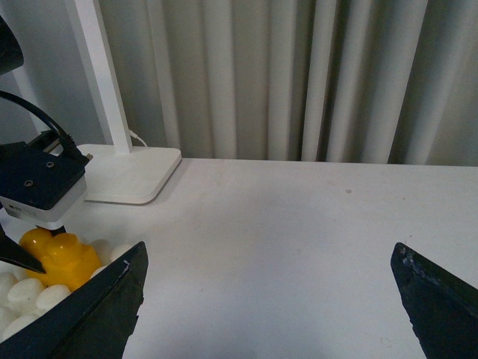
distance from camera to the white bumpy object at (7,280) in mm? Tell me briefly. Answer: That's 282 mm.
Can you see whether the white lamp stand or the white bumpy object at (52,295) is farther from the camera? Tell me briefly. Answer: The white lamp stand is the more distant one.
